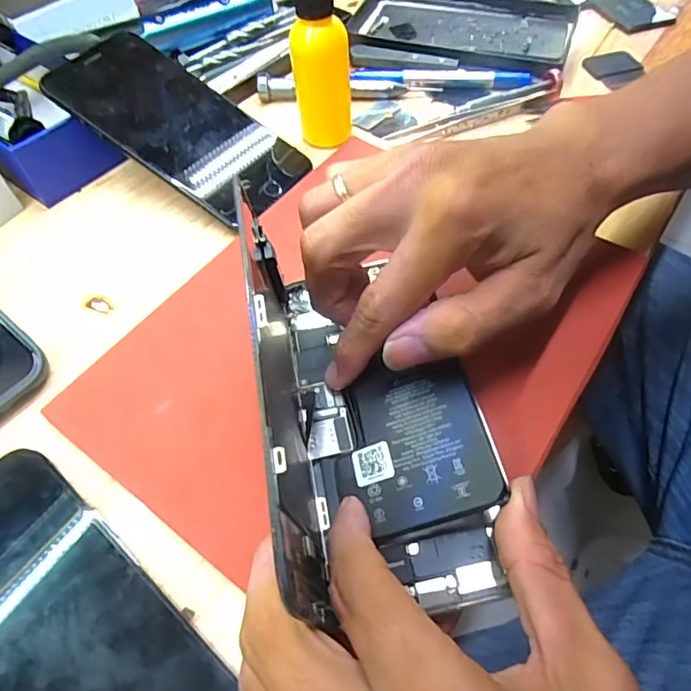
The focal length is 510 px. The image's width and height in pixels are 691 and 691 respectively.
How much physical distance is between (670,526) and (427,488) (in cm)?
31.1

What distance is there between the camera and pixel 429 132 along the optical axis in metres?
0.345

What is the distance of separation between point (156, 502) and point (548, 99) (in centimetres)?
35.5

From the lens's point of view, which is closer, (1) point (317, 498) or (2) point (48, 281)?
(1) point (317, 498)

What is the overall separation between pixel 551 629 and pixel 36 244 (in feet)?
1.051

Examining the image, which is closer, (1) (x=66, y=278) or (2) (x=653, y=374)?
(1) (x=66, y=278)

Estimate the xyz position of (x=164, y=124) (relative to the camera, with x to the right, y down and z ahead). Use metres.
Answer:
(-0.109, -0.134, 0.308)

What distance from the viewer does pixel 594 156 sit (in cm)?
21.0

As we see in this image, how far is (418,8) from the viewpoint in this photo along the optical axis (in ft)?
1.443

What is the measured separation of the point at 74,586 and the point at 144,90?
27.7cm

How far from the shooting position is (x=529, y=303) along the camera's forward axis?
18.9 cm

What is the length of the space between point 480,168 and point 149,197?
22.5 centimetres

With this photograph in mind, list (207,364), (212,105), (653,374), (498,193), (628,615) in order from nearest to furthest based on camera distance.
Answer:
1. (498,193)
2. (207,364)
3. (212,105)
4. (628,615)
5. (653,374)

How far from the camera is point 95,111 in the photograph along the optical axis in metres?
0.298

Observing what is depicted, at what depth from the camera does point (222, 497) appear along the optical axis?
0.208m

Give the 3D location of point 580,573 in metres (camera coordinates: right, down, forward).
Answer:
(0.391, 0.379, 0.842)

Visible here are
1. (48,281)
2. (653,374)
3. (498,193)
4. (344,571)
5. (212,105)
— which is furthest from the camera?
(653,374)

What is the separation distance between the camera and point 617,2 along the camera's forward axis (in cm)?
42.4

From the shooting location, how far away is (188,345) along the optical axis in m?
0.251

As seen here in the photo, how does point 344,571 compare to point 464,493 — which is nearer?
point 344,571

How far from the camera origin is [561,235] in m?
0.190

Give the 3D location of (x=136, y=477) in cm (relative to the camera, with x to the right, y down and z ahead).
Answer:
(-8.8, 5.5, 21.4)

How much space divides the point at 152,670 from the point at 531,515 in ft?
0.450
